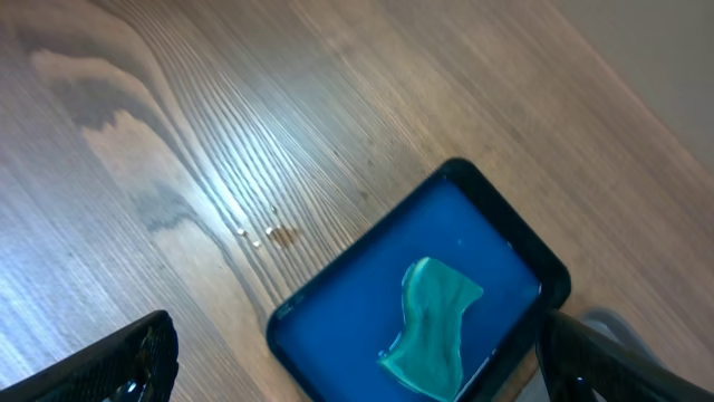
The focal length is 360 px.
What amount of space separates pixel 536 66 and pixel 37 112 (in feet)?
1.96

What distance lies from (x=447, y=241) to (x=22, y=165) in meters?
0.41

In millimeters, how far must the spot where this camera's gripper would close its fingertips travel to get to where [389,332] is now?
274

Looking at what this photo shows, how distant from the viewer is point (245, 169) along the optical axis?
36.9 centimetres

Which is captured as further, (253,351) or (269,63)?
(269,63)

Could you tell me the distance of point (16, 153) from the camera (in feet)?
1.06

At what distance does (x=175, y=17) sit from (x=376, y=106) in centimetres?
24.8

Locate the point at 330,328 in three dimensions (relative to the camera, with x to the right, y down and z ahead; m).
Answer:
(-0.025, 0.119, 0.340)

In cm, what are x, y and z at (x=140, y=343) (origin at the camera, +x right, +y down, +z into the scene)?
(-4.9, 3.2, 8.0)

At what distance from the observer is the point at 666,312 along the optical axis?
1.437 feet

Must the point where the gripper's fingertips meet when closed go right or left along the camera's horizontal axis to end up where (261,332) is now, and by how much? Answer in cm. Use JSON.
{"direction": "left", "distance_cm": 8.6}

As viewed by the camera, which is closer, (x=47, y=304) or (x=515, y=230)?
(x=47, y=304)

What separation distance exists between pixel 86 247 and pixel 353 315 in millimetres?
246

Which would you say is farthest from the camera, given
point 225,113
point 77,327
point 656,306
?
point 656,306

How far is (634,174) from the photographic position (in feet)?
1.63

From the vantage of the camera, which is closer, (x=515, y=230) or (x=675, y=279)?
(x=515, y=230)

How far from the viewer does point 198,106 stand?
377 mm

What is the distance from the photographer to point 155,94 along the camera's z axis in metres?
0.37

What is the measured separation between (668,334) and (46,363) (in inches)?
25.06

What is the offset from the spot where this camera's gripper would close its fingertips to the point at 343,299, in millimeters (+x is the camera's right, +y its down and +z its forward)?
(-13, 61, 255)

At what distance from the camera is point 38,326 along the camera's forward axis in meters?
0.29

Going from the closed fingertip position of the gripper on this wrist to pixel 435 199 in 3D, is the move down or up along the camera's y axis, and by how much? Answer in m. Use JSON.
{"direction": "up", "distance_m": 0.036}

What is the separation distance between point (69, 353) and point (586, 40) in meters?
0.75

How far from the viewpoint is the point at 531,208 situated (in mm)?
438

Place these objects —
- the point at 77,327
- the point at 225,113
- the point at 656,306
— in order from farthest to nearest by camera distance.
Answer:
the point at 656,306 → the point at 225,113 → the point at 77,327

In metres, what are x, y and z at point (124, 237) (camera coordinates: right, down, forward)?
(-0.210, 0.032, 0.324)

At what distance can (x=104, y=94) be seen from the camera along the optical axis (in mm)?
358
